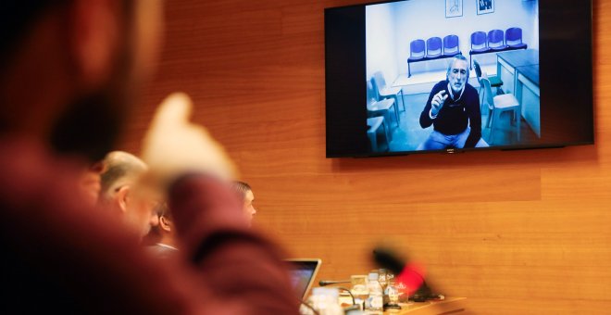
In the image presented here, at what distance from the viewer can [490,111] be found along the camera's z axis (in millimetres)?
4984

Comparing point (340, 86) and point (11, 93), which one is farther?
point (340, 86)

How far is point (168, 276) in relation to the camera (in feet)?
1.15

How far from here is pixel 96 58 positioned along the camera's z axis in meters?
0.35

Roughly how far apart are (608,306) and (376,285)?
1.60 meters

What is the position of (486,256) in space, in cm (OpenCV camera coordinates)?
(117, 63, 497)

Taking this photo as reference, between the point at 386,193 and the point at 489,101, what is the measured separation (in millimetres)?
920

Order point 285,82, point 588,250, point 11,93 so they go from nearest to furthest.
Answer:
point 11,93, point 588,250, point 285,82

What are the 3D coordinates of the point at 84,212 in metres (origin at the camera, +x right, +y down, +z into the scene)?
(-0.09, 0.02, 0.32)

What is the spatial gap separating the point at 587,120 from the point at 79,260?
479 cm

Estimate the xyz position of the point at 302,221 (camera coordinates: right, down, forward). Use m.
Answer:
(-0.02, 0.46, 5.48)

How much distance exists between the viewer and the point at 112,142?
1.24 ft

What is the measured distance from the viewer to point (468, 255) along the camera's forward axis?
501cm

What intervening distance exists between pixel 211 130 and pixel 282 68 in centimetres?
74

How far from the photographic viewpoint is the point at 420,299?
14.5ft

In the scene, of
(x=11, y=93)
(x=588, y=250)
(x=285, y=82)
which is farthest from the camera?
(x=285, y=82)

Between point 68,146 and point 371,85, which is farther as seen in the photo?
point 371,85

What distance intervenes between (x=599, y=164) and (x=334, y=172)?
1.75 m

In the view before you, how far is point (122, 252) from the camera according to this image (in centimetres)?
33

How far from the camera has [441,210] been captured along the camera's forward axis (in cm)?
510

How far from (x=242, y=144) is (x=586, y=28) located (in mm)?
2515

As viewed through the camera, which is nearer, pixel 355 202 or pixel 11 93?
pixel 11 93

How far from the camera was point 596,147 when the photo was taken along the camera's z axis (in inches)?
189
